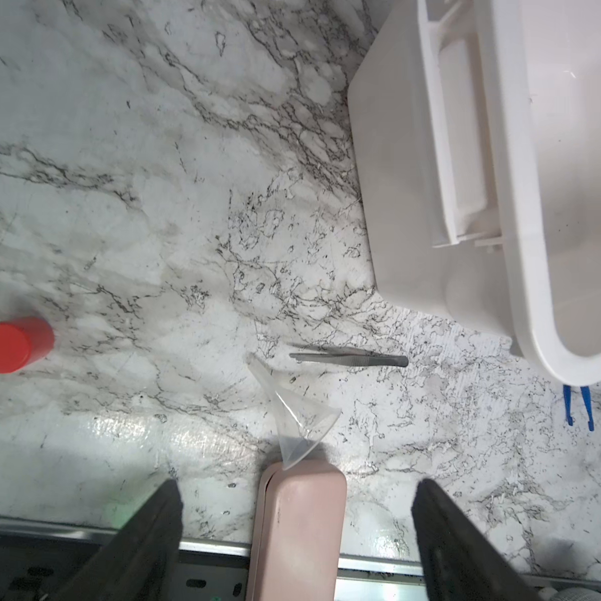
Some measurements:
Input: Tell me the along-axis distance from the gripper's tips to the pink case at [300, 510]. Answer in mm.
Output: Estimated 108 millimetres.
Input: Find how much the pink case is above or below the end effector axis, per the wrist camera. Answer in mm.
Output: Target offset 161 millimetres down.
